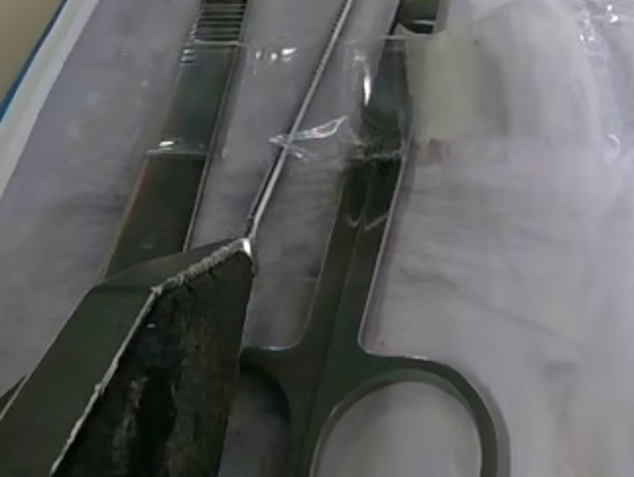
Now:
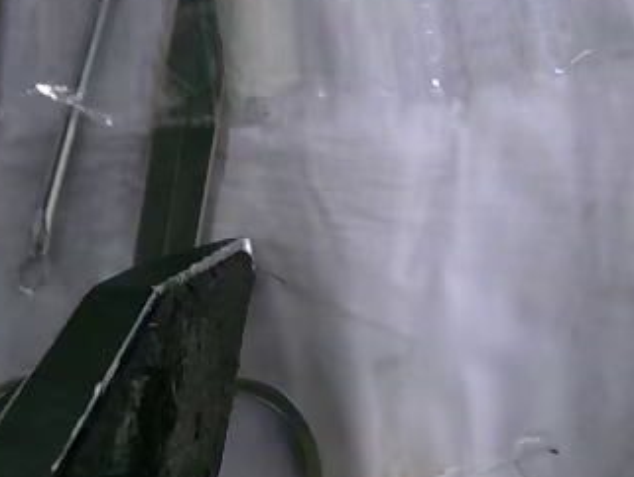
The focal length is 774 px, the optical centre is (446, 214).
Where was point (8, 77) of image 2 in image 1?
[234, 128]
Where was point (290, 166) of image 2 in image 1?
[469, 196]
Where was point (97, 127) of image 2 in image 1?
[300, 164]
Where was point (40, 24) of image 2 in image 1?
[264, 92]
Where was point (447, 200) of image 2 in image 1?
[623, 227]
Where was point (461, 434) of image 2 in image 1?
out of view
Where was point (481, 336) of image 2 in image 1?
out of view
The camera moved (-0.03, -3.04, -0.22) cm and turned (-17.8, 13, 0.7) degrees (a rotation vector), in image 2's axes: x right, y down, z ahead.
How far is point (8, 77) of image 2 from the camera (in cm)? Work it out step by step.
Same point in image 1: (234, 128)
Lens distortion: small
Without the rotation = (234, 128) rotated by (17.8, -13, -0.7) degrees = (-7, -153)
Parallax in y = -153 - 77 = -230 px
Pixels from centre = -153 - 214 = -367 px
Depth = (focal length · move down - pixels from centre · move ahead) / parallax = (774 · (-3.04) - (-367) · (-0.22)) / (-230) = (-2352.96 - 80.74) / (-230) = -2433.7 / (-230) = 10.6 cm
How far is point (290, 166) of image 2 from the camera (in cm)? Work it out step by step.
Same point in image 1: (469, 196)
Lens distortion: small
Without the rotation = (469, 196) rotated by (17.8, -13, -0.7) degrees = (284, -58)
Parallax in y = -58 - 166 = -224 px
Pixels from centre = -58 - 214 = -272 px
Depth = (focal length · move down - pixels from centre · move ahead) / parallax = (774 · (-3.04) - (-272) · (-0.22)) / (-224) = (-2352.96 - 59.84) / (-224) = -2412.8 / (-224) = 10.8 cm
